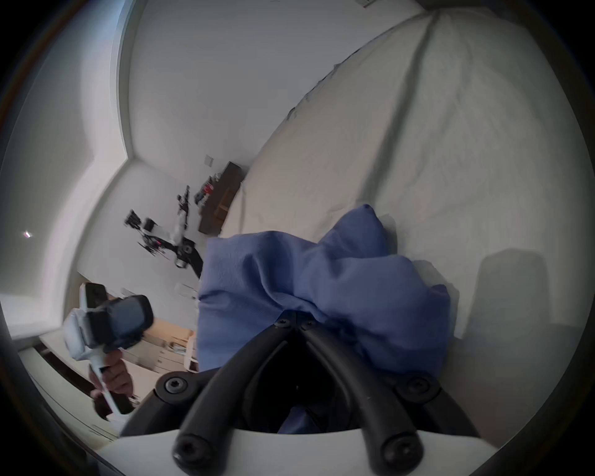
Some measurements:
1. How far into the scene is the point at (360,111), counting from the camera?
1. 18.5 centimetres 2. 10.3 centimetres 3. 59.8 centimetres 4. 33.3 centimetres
1
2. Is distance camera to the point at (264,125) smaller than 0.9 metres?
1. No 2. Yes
1
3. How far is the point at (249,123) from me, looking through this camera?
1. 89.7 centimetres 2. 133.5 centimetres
2
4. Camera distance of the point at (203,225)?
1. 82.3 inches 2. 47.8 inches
1
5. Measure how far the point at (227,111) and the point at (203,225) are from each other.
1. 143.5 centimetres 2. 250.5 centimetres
1
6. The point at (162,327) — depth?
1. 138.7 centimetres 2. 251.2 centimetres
2
